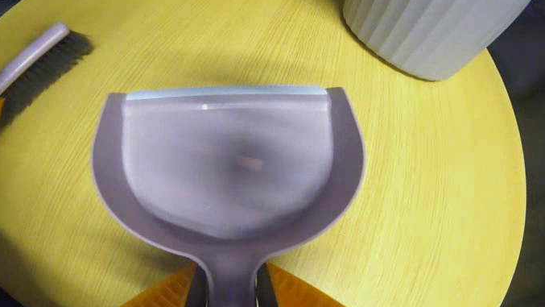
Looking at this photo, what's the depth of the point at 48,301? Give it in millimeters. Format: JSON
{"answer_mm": 113}
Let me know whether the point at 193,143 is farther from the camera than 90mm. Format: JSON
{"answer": true}
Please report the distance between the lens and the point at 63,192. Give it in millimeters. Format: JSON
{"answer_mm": 150}
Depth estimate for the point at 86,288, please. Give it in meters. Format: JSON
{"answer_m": 0.13}
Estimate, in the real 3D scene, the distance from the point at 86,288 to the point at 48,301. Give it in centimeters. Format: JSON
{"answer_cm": 5}
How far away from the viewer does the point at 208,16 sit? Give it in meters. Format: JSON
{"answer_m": 0.24}
